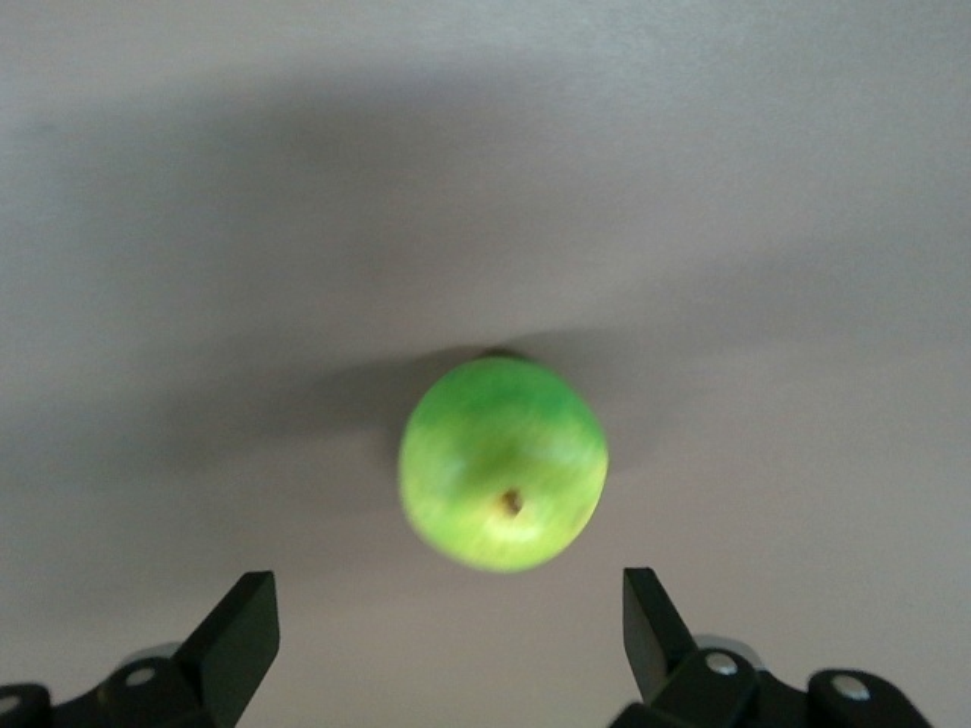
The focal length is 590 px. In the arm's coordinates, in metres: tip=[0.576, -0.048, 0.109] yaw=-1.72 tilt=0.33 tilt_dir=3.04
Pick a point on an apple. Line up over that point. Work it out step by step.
Apple: at (505, 461)
Going straight down, the gripper lands at: (454, 471)
Error right in the image: about 0.019 m
Error up in the image: about 0.003 m
Image right, in the arm's axes = (cos(yaw), sin(yaw)) = (cos(-1.72), sin(-1.72)) = (-0.149, -0.989)
Image up, in the arm's axes = (-sin(yaw), cos(yaw)) = (0.989, -0.149)
Move = error right * image right + error up * image up = 0.019 * (-0.149, -0.989) + 0.003 * (0.989, -0.149) = (0.000, -0.019) m
New position = tip + move = (0.576, -0.048) + (0.000, -0.019) = (0.576, -0.067) m
Length of the move = sqrt(0.000^2 + (-0.019)^2) = 0.019 m
Already lined up (within 0.02 m)? 0.019 < 0.02, so yes
